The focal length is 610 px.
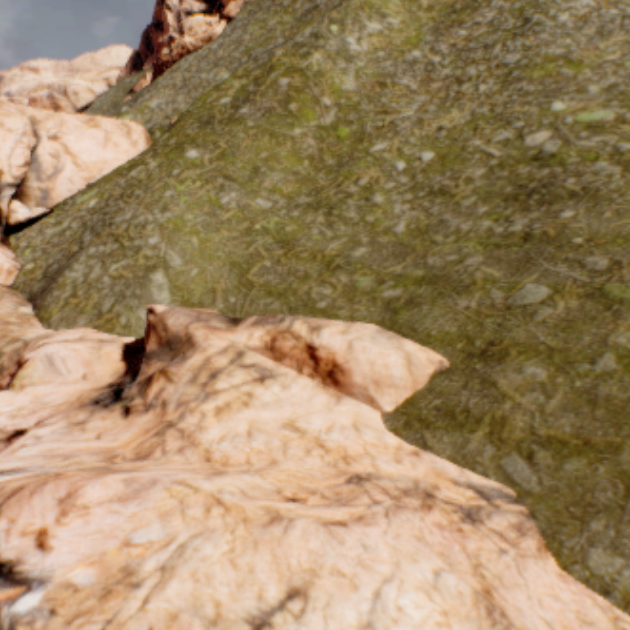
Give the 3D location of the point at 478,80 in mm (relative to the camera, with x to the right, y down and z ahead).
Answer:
(10071, -14763, 38644)

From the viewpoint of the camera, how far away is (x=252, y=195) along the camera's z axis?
3447cm

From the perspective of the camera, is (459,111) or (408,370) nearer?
(408,370)

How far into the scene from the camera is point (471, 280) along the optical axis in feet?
78.7

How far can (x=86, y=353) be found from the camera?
24.3 meters

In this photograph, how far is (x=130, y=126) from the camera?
4649 centimetres

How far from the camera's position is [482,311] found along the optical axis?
72.6 feet

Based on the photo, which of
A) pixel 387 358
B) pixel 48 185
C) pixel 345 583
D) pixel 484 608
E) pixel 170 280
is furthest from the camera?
pixel 48 185

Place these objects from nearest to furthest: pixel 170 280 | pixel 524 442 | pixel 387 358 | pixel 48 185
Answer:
pixel 524 442 → pixel 387 358 → pixel 170 280 → pixel 48 185

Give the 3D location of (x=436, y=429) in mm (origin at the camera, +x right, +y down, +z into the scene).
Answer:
(3339, 3166, 18029)

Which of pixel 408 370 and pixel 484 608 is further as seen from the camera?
pixel 408 370

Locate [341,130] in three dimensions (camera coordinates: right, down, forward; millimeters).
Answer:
(1571, -11876, 38628)

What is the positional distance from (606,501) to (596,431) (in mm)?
2116

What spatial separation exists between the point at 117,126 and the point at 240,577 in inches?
1702

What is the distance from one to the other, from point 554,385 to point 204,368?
10.3 m

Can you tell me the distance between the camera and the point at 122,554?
9.82 metres

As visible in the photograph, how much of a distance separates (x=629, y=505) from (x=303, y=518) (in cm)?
756

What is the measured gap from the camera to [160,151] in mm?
39437

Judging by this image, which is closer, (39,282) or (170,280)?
(170,280)

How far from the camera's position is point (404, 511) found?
43.3ft

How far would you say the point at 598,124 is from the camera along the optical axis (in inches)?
1194

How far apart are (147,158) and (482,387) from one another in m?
29.3

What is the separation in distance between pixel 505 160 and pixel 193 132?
20.6 m
